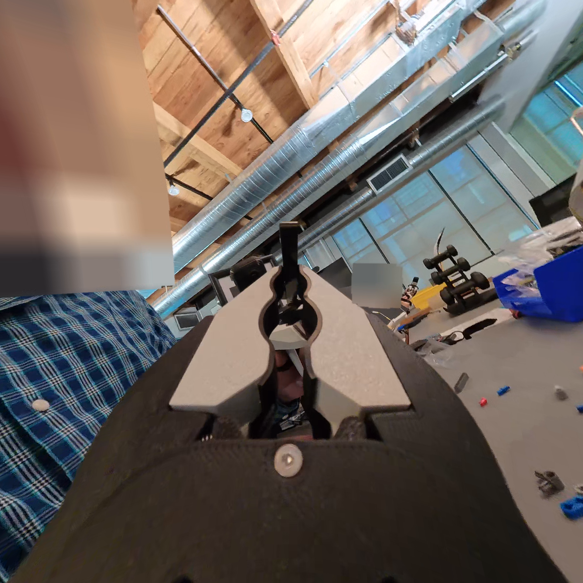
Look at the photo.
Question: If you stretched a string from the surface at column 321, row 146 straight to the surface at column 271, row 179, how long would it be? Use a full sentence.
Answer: The distance from the surface at column 321, row 146 to the surface at column 271, row 179 is 0.70 m.

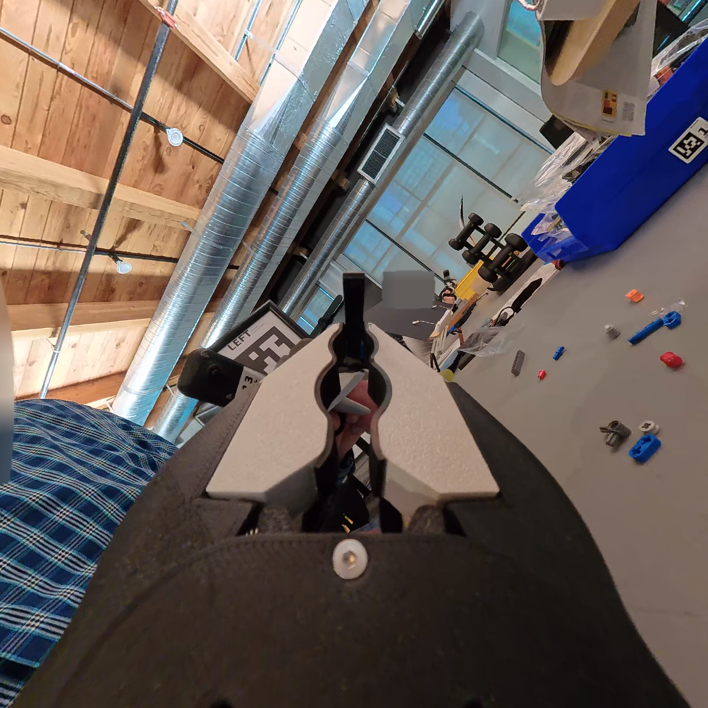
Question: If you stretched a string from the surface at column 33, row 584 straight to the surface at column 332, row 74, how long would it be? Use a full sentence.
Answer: The distance from the surface at column 33, row 584 to the surface at column 332, row 74 is 4.23 m.

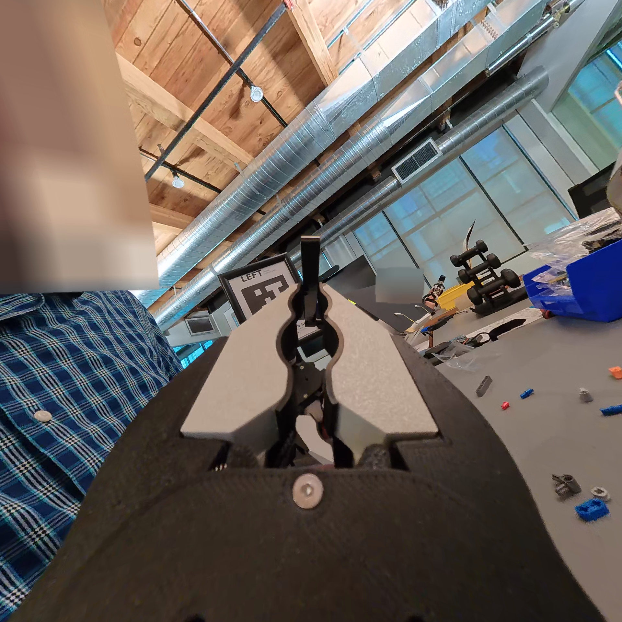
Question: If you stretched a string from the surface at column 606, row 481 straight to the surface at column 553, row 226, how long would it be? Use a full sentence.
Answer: The distance from the surface at column 606, row 481 to the surface at column 553, row 226 is 5.63 m.

